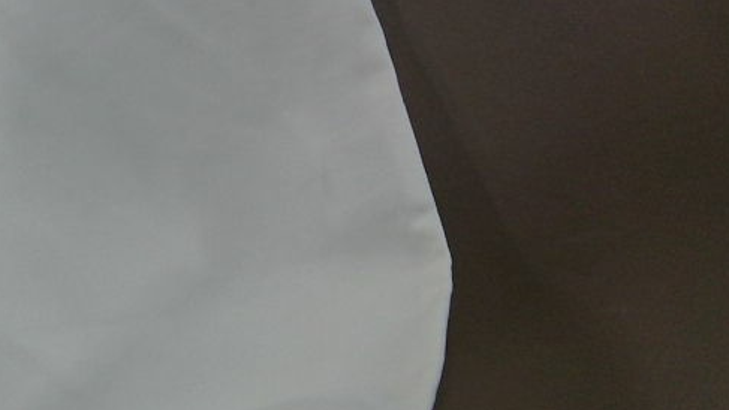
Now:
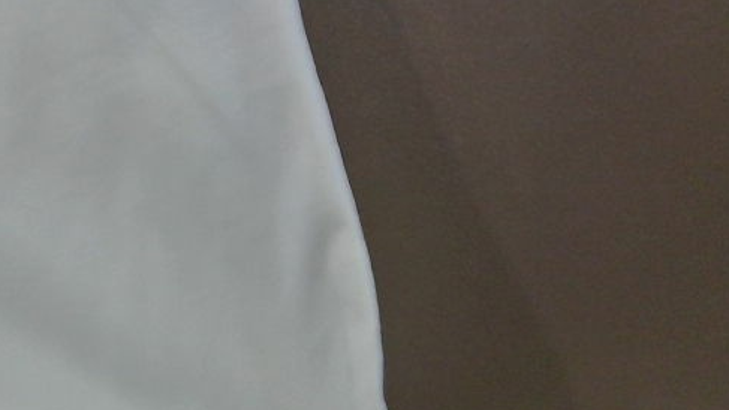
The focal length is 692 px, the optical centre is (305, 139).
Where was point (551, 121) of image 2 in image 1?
out of view
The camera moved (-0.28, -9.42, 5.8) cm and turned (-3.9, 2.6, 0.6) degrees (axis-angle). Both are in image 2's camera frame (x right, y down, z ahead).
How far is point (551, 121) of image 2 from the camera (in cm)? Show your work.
Match in image 1: out of view, so can't triangulate
Depth by eye ≈ 15.3 cm
